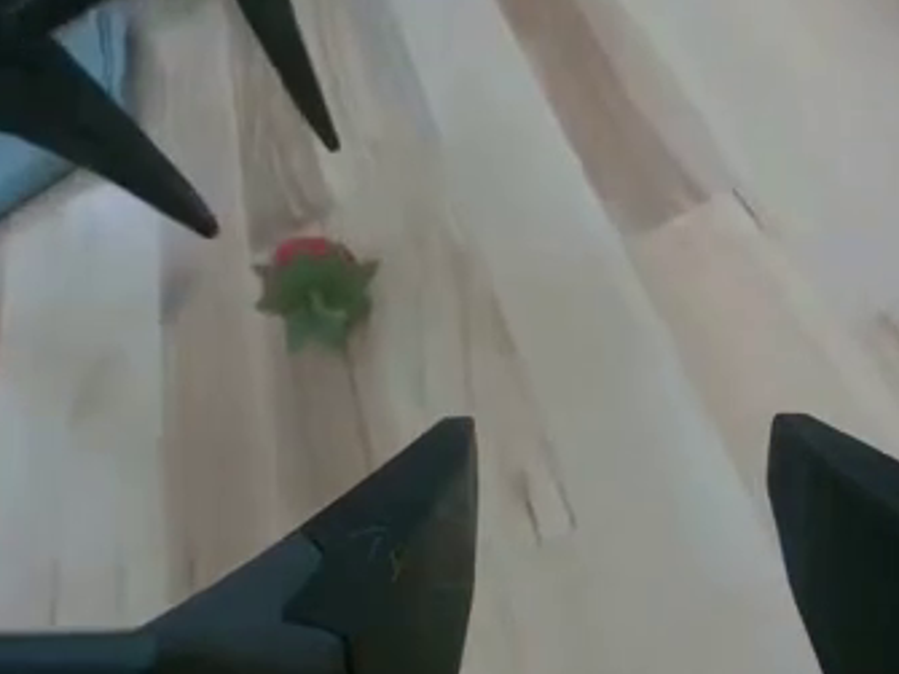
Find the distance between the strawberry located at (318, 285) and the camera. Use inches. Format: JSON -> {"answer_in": 11.2}
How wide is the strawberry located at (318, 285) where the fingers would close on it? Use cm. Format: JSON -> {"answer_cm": 3.4}
